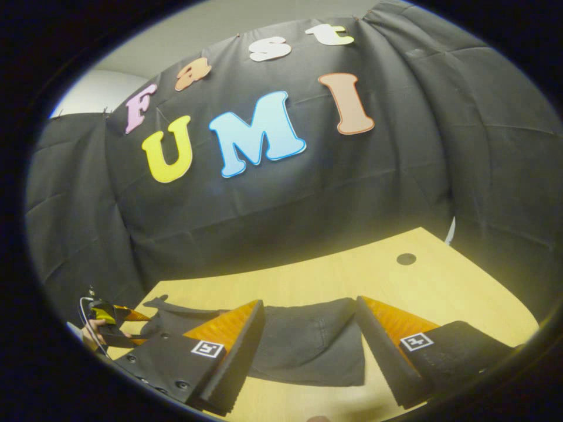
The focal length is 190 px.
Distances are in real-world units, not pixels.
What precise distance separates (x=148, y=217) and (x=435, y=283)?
1.25 meters

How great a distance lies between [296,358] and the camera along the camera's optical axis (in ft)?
0.74

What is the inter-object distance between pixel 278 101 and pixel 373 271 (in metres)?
0.72

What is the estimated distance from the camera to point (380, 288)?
347 mm

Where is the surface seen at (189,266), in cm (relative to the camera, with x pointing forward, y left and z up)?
(88.1, 50.3, -32.6)

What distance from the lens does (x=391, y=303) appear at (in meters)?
0.29

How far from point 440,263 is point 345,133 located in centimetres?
58.2

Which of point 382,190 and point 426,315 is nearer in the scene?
point 426,315

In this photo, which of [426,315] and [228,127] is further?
[228,127]

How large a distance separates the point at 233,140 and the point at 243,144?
0.05 metres

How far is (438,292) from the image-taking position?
9.78 inches

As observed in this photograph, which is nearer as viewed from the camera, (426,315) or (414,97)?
(426,315)

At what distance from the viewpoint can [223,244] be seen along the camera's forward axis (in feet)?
2.58

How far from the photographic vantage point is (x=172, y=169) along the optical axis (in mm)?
770

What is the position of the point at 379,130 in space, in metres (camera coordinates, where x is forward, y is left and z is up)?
(0.610, -0.375, 0.368)

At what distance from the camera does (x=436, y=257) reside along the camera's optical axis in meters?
0.35

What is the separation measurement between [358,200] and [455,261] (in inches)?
17.60

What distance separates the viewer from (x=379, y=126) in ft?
1.99

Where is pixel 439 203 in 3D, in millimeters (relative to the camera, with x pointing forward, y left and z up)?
(617, -695, 44)

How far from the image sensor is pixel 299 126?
60.9 centimetres

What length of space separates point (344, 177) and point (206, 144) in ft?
1.92
